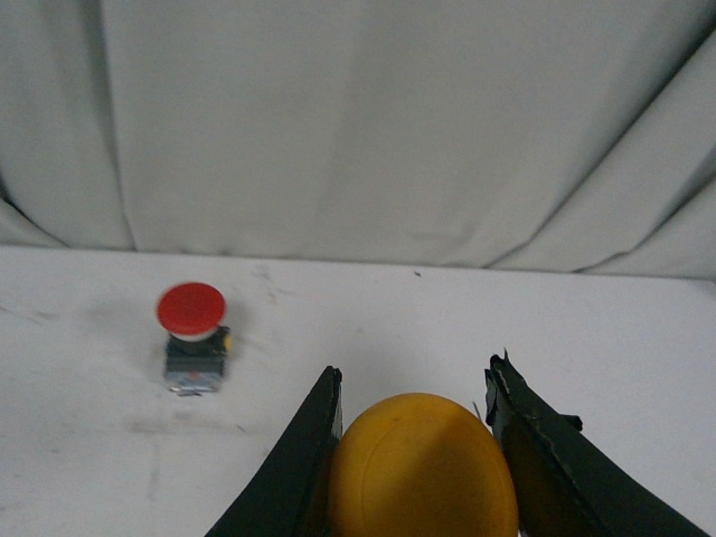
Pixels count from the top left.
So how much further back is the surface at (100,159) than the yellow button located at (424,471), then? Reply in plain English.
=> My estimate is 0.200 m.
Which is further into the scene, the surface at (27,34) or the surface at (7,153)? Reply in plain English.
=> It's the surface at (7,153).
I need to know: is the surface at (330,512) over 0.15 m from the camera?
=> no
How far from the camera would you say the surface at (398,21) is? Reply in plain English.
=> I'd say 0.236 m.
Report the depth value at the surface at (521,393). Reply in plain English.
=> I'd say 0.086 m.
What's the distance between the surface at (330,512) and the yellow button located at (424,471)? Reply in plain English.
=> Best guess: 0.018 m.
